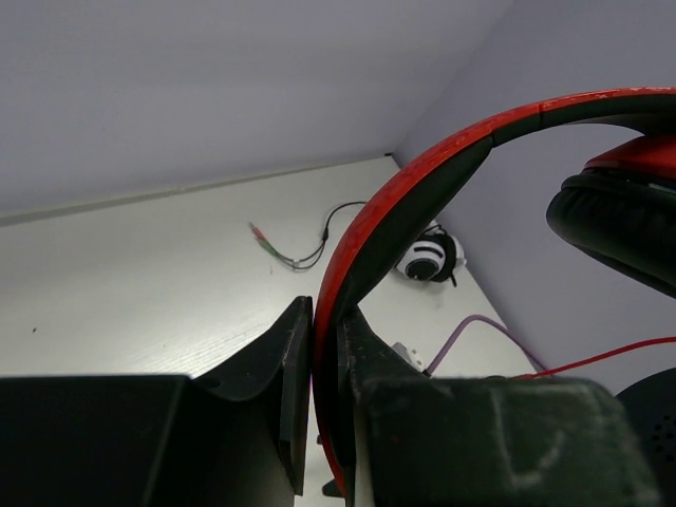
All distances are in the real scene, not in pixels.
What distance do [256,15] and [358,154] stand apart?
481mm

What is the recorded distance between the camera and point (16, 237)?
1.855 ft

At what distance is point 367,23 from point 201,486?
2.286 feet

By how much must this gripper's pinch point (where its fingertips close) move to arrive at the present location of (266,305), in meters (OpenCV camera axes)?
(-0.117, 0.060, 0.534)

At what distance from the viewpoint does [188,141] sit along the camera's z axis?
64.3 centimetres

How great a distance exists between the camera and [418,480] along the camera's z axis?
0.031m

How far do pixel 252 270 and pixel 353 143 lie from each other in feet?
1.258

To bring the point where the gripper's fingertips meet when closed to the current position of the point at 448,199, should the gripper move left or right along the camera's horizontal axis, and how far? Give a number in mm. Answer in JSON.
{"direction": "right", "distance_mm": 37}

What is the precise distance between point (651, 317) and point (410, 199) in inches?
31.54

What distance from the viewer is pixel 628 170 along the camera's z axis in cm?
12.3

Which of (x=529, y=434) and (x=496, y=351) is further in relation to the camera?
(x=496, y=351)

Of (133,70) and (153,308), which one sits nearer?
(133,70)

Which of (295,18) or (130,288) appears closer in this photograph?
(295,18)

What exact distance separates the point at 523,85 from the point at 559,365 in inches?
22.48

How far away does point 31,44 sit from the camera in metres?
0.411

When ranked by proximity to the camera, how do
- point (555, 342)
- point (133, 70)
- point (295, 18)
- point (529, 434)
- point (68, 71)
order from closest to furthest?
point (529, 434) < point (68, 71) < point (133, 70) < point (295, 18) < point (555, 342)

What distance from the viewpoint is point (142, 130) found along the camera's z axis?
1.894ft

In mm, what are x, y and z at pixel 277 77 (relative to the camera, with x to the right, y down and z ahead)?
(-96, -275, 621)

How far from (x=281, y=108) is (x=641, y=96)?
63.7 centimetres

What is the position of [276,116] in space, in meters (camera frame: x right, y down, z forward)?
(-0.110, -0.242, 0.699)

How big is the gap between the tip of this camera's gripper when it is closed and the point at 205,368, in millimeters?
502

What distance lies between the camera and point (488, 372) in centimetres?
82.5

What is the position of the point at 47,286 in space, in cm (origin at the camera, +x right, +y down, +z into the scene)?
(-39.7, 3.7, 55.2)

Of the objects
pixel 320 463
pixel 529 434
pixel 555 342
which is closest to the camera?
pixel 529 434

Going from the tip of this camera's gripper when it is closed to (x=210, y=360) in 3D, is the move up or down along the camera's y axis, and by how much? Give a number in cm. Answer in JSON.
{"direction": "down", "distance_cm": 13.1}

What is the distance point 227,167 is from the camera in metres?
0.753

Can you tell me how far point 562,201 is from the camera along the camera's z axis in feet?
0.454
